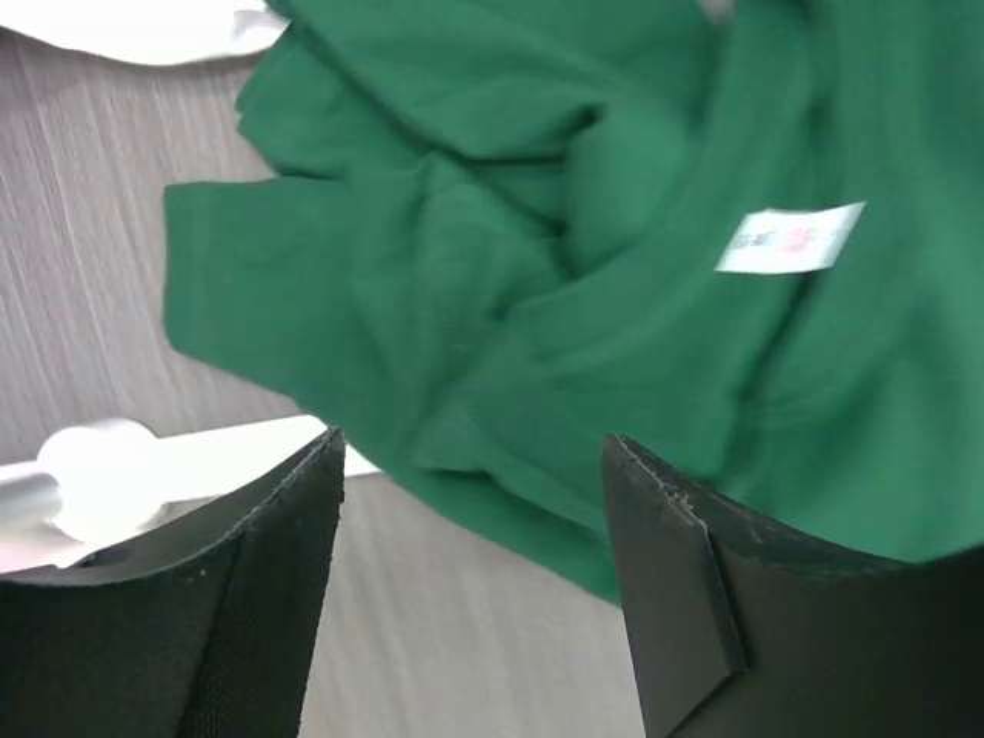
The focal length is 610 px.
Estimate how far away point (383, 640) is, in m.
0.302
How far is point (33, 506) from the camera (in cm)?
26.0
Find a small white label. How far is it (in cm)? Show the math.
Pixel: (777, 242)
Edge pixels: (789, 211), (793, 272)
Span in pixels = √((793 − 789)² + (272 − 211)²) = 61 px
Actual span ≈ 2.2 cm
Distance = focal length × actual span / span in pixels = 610 × 2.2 / 61 = 22.0 cm
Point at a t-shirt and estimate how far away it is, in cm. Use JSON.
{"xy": [472, 272], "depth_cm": 21.7}
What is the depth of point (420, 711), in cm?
30.2
